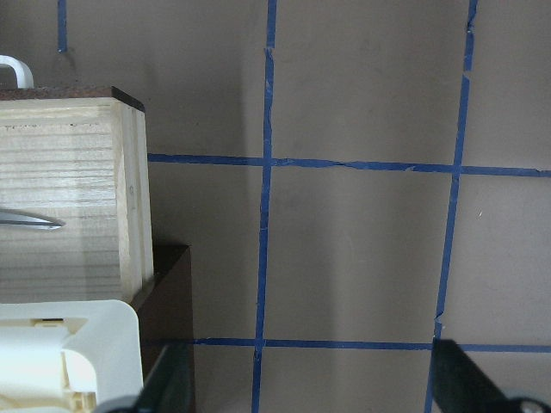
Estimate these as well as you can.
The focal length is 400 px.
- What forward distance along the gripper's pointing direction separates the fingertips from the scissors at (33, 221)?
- 22.3 centimeters.
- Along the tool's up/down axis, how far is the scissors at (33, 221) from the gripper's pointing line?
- Just 1.9 centimeters up.
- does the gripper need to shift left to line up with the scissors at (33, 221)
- yes
